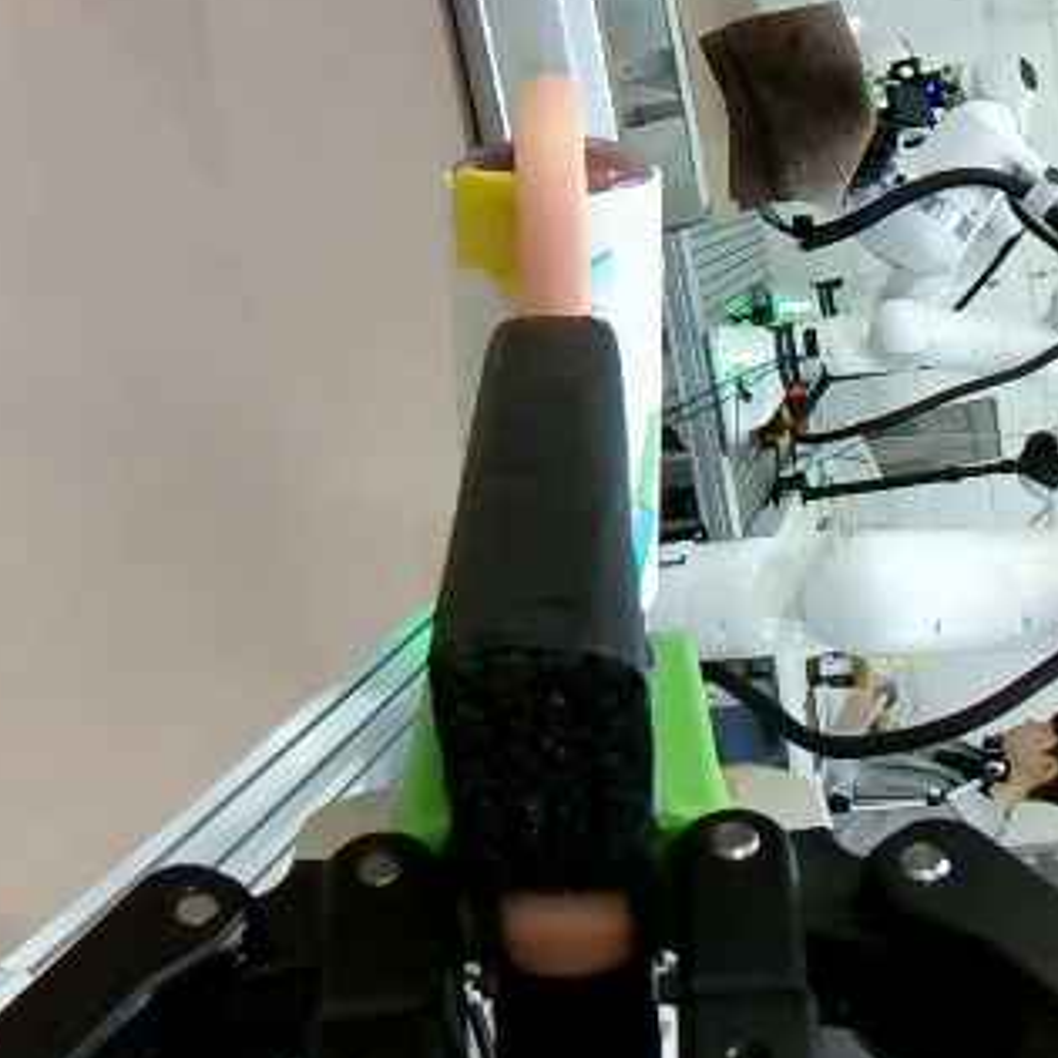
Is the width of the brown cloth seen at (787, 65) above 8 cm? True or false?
true
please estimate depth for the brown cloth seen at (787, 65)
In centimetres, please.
approximately 84.9 cm
